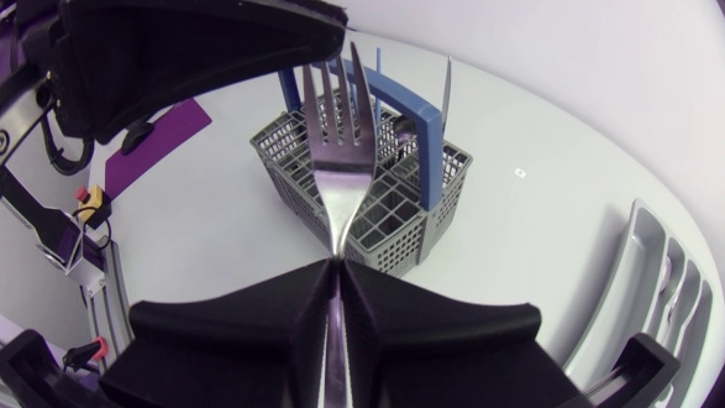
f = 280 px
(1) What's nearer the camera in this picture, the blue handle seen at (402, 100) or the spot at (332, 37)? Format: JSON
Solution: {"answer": "spot at (332, 37)"}
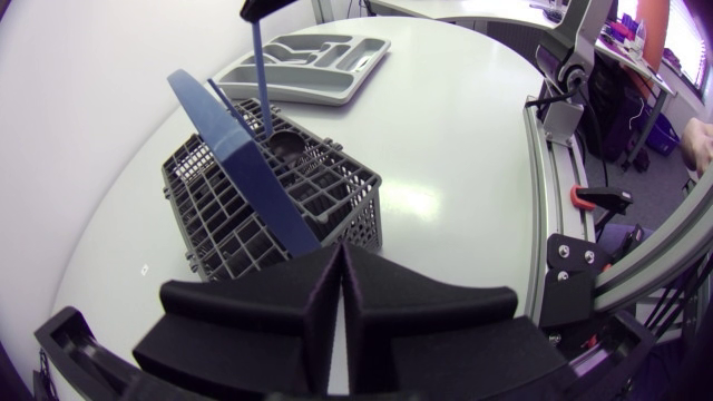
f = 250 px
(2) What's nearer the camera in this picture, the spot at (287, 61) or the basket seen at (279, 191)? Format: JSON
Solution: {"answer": "basket seen at (279, 191)"}
